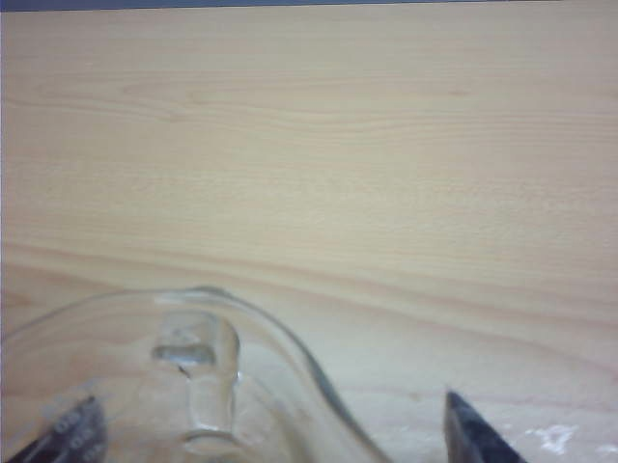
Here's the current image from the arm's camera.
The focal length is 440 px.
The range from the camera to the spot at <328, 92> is twenty-seven centimetres.
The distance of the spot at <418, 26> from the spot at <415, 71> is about nine centimetres.
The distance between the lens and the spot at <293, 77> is twenty-nine centimetres.
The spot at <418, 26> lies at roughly thirty-five centimetres from the camera.
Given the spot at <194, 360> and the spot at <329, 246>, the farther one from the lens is the spot at <329, 246>.
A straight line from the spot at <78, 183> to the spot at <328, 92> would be fifteen centimetres long.
